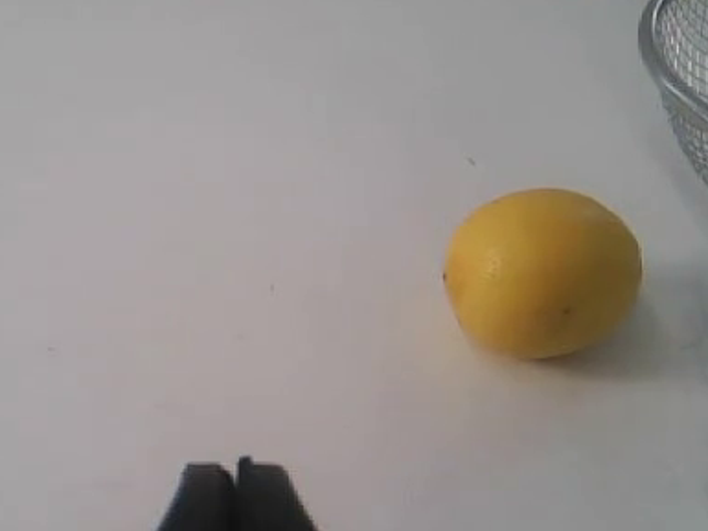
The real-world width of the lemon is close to 2.4 inches.
